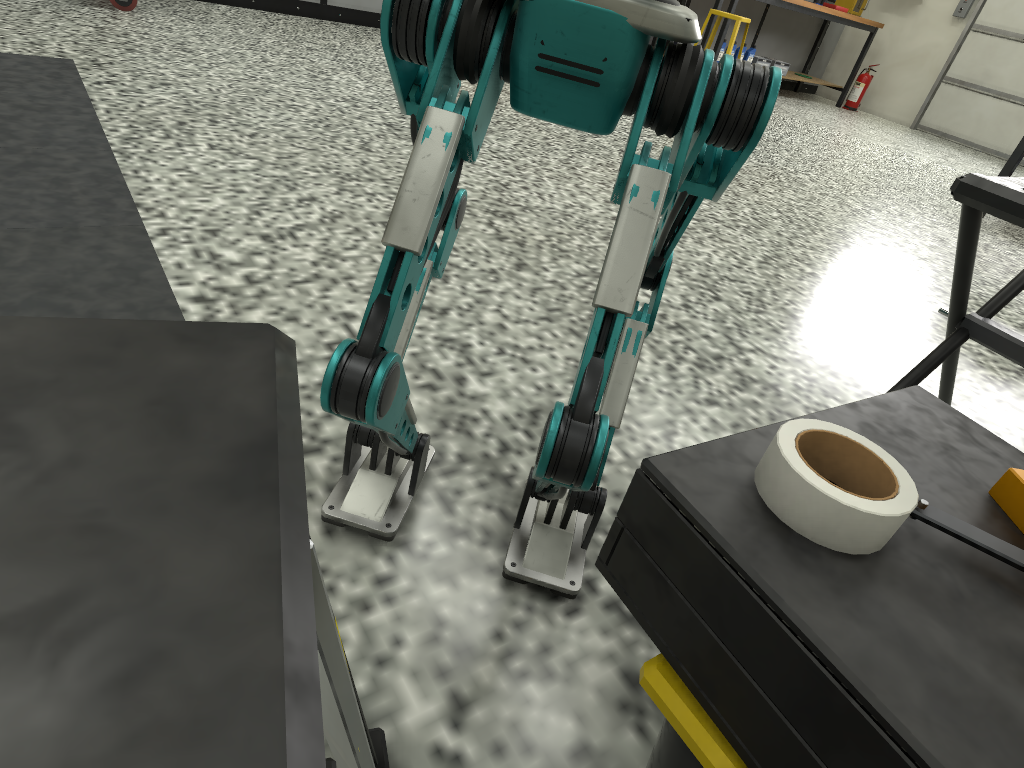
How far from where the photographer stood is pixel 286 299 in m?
1.407

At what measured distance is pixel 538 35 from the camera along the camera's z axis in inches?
22.98

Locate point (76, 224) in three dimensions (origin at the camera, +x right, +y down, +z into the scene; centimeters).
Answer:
(-100.1, -36.7, 146.4)

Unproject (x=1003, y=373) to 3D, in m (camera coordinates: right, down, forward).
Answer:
(1.506, -0.032, 1.951)

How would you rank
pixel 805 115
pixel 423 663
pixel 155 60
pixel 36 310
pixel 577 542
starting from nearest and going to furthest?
pixel 423 663, pixel 577 542, pixel 36 310, pixel 155 60, pixel 805 115

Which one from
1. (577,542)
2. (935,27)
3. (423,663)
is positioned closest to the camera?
(423,663)

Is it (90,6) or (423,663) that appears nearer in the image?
(423,663)

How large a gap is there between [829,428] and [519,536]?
1.846 feet

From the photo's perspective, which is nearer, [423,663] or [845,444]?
[845,444]

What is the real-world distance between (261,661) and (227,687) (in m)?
0.010

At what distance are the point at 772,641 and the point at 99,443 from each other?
377mm

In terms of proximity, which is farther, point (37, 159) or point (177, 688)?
point (37, 159)

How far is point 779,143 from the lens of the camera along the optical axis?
448.2 cm

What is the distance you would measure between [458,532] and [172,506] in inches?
30.76

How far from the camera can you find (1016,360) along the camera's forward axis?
1016 millimetres

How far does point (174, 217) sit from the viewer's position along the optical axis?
1607 mm

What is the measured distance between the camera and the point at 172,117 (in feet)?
7.238

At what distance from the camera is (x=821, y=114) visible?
645.7 cm

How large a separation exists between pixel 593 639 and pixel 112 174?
172.7 centimetres

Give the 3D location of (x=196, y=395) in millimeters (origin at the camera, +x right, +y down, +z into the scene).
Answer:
(-129, 5, 260)

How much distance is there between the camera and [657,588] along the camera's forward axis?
18.80 inches

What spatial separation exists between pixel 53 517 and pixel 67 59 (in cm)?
305.6

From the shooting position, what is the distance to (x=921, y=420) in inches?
24.16
